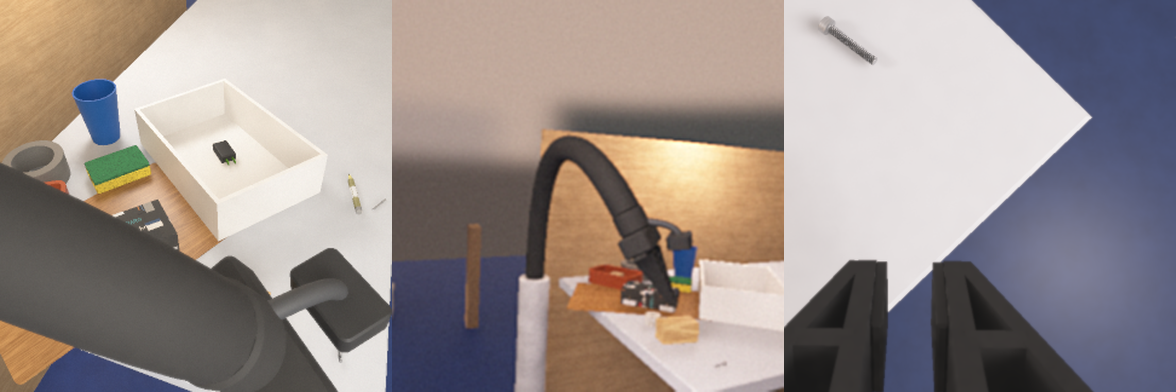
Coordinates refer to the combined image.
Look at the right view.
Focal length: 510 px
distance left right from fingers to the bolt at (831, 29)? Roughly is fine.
35 mm to the left.
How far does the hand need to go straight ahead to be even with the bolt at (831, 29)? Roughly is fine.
That'd be 147 mm.
